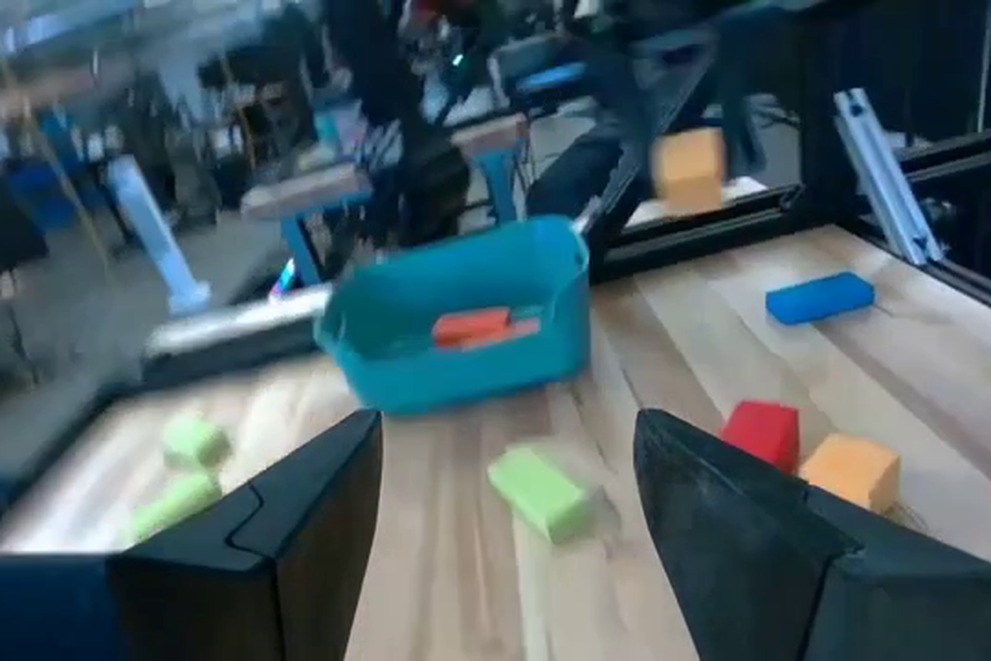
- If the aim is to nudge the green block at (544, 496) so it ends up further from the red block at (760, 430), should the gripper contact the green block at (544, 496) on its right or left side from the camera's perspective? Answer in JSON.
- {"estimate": "right"}
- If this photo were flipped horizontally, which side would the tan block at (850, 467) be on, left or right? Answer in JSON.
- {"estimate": "left"}
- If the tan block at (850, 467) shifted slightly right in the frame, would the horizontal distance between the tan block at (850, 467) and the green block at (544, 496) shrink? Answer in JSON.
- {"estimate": "no"}
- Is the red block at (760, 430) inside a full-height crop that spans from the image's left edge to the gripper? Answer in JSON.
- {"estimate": "no"}
